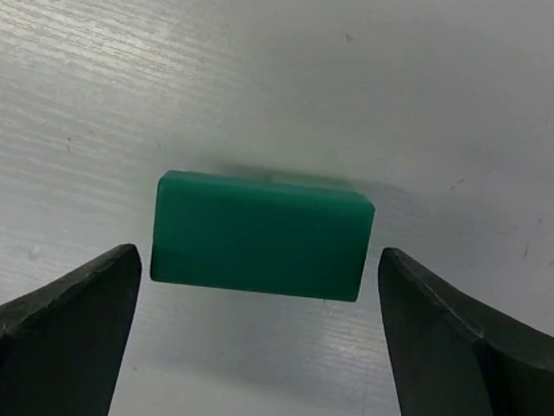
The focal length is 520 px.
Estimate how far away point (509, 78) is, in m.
0.18
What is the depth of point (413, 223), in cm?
19.2
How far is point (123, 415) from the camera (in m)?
0.20
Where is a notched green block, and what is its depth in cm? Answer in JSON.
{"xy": [293, 239], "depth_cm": 14.1}
